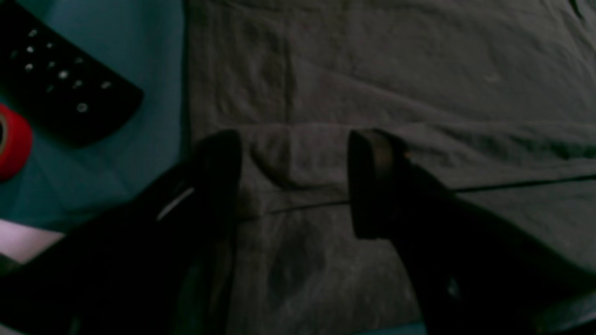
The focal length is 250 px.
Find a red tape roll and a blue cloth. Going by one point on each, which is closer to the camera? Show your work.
Red tape roll: pixel (11, 140), depth: about 14.2 cm
Blue cloth: pixel (148, 42), depth: about 17.4 cm
Depths: 14.2 < 17.4
Closer to the camera: red tape roll
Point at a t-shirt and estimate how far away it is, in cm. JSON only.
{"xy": [395, 84], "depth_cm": 18.6}
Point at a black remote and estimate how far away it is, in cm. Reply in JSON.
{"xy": [64, 78], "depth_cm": 14.8}
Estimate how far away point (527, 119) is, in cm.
19.0
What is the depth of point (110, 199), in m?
0.15
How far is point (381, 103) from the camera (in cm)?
18.1
